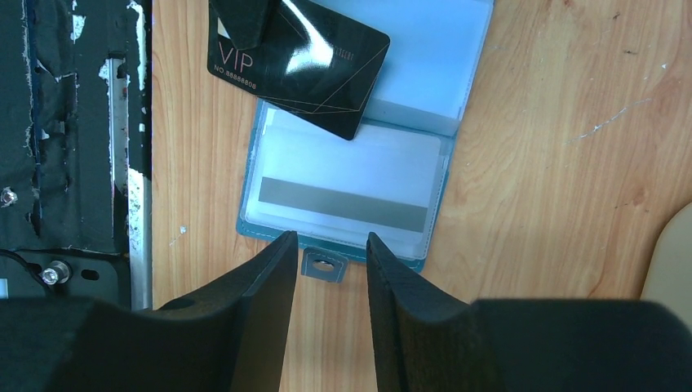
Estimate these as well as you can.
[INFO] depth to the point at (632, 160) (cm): 18
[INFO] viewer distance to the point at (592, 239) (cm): 18
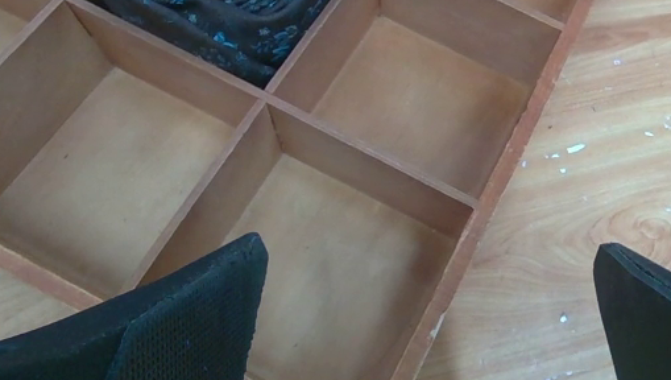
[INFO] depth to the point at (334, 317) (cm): 23
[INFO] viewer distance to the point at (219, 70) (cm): 21
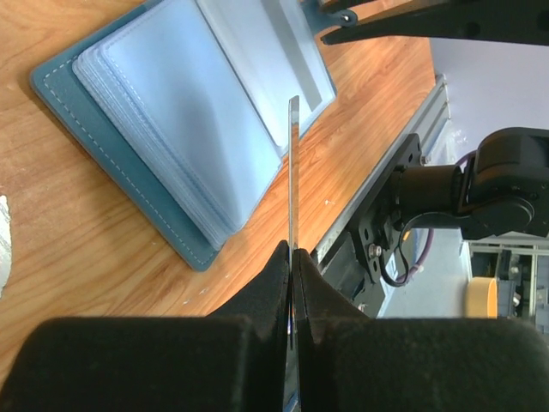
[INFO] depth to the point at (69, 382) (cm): 3
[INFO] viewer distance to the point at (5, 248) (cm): 12
